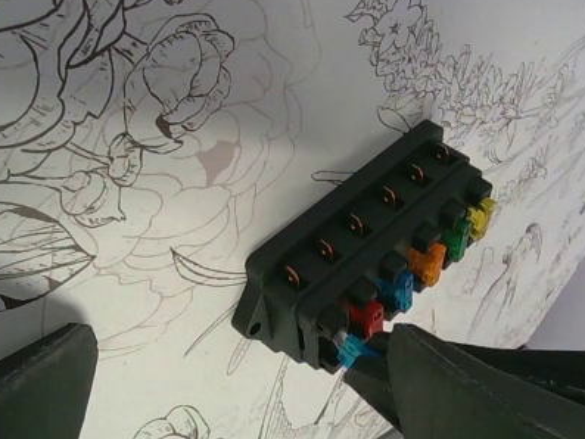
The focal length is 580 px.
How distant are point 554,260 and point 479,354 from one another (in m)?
0.470

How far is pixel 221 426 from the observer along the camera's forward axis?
0.236 metres

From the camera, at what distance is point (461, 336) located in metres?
0.470

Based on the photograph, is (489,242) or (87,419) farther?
(489,242)

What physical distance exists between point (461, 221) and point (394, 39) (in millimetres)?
70

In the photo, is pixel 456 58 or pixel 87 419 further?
pixel 456 58

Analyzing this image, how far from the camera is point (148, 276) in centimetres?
15.5

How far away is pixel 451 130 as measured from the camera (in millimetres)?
251

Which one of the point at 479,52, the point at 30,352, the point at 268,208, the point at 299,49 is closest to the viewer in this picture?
the point at 30,352

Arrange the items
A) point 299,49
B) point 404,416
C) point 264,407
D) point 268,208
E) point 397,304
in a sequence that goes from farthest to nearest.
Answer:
point 264,407, point 397,304, point 268,208, point 299,49, point 404,416

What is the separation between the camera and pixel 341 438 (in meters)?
0.374

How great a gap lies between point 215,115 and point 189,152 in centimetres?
1.1

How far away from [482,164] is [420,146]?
9.3 cm

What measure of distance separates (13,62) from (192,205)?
6.3cm

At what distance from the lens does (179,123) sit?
136 mm

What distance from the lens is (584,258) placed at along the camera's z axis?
0.740 m

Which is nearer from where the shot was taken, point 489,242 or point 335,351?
point 335,351

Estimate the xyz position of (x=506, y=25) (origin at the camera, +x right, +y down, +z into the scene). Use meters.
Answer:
(0.083, -0.075, 0.238)

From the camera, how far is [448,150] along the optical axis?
0.220 metres

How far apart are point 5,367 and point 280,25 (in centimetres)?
10.1

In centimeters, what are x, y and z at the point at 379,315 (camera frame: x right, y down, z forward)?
(2.9, 3.2, 19.3)

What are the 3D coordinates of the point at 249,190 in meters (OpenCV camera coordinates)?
(-0.013, -0.008, 0.170)

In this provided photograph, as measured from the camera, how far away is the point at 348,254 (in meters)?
0.193
